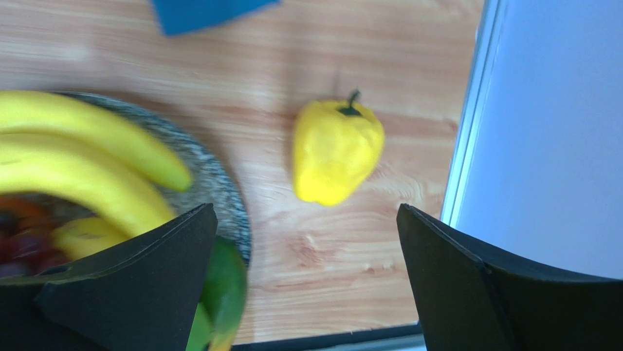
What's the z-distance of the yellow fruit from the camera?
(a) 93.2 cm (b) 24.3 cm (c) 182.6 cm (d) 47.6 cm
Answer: (b) 24.3 cm
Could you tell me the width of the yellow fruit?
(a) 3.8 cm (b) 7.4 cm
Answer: (b) 7.4 cm
